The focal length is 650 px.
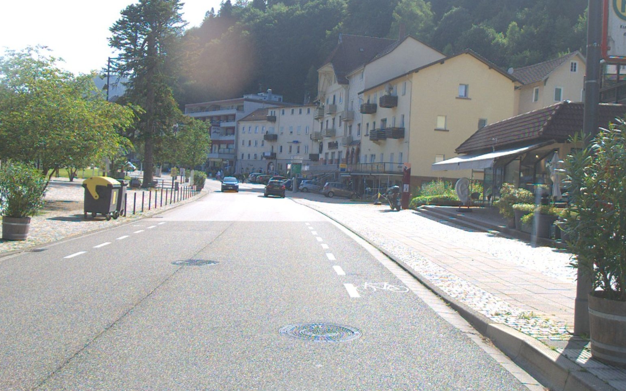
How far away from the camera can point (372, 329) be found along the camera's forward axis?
6.86 metres

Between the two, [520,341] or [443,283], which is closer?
[520,341]

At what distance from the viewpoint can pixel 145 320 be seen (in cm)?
715

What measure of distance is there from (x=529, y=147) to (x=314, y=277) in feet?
54.6

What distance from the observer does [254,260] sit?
41.2 feet

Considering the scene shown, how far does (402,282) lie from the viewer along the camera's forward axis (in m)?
10.1

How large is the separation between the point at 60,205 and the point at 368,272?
21.7m

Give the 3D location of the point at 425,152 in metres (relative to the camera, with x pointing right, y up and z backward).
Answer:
(11.14, 4.06, -64.64)

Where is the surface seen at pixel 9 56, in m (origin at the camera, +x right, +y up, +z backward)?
(-12.95, 5.65, -27.75)

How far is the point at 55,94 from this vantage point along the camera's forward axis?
23419mm

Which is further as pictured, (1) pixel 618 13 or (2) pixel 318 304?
(2) pixel 318 304

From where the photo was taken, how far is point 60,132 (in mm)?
23676

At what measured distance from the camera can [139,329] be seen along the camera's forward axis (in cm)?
665

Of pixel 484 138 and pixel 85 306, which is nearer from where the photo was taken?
pixel 85 306

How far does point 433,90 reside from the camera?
64706 millimetres

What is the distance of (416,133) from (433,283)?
182 feet

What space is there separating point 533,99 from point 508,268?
6496cm

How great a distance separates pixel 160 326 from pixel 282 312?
1.56 metres

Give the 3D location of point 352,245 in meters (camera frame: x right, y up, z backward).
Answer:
(0.94, -1.13, -15.58)

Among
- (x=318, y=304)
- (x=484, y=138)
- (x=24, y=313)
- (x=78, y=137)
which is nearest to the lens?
(x=24, y=313)

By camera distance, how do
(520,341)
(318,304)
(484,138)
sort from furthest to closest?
(484,138) > (318,304) > (520,341)

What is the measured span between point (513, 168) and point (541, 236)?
1934cm

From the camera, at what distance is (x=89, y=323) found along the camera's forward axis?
6.94 meters
